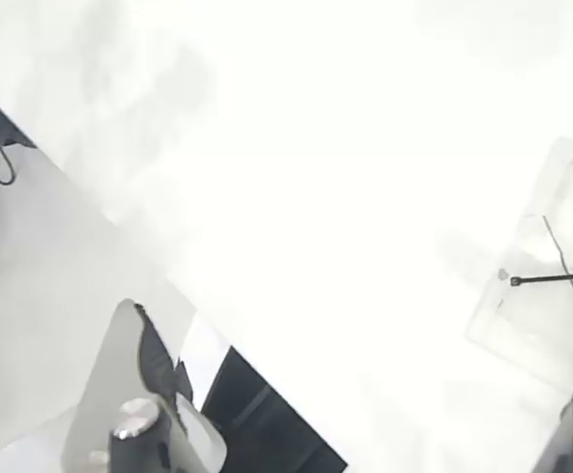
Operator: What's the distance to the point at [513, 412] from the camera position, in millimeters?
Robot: It's roughly 201mm from the lens.
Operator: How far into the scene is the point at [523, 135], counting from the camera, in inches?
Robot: Around 8in.
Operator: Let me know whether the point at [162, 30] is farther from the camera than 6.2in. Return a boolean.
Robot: true
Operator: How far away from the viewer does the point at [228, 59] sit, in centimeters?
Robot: I'd estimate 32cm.
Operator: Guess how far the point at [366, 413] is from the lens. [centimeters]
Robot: The point at [366, 413] sits about 26cm away.
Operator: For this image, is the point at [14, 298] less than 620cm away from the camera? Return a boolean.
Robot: true
